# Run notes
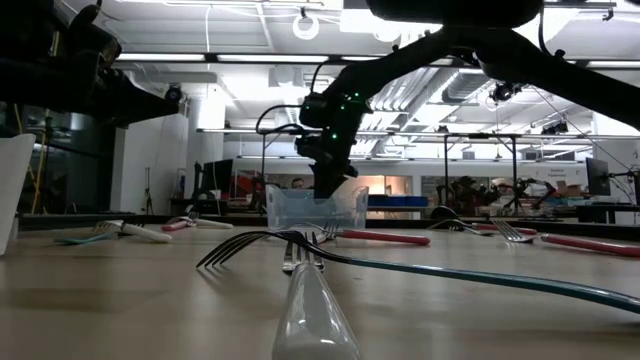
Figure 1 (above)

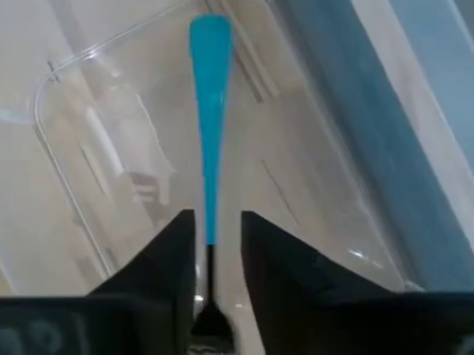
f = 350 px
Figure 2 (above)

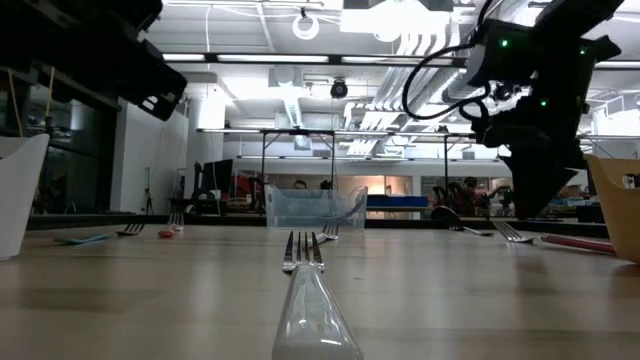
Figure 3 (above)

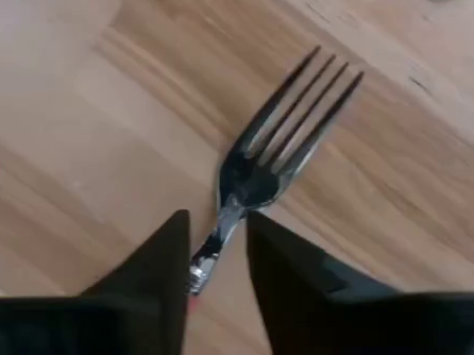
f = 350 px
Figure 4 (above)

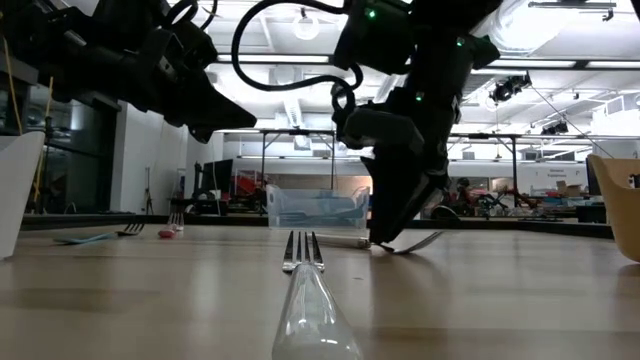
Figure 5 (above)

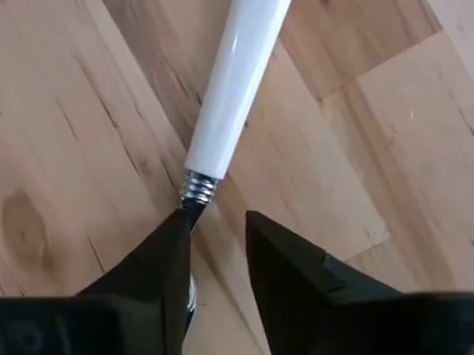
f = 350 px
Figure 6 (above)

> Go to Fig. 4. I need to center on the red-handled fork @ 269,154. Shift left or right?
Going by the photo, right.
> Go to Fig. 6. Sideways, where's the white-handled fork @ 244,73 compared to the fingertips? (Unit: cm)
Estimate: 0.6 cm right.
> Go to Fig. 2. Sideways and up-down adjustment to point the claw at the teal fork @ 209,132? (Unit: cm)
0.2 cm left and 1.7 cm up, roughly.
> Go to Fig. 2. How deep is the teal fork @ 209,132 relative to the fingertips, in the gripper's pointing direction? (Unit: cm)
Around 4.5 cm forward.
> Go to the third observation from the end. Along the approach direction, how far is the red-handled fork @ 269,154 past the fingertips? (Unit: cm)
Around 3.2 cm to go.
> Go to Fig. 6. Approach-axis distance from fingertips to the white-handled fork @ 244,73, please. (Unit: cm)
Looks like 1.0 cm.
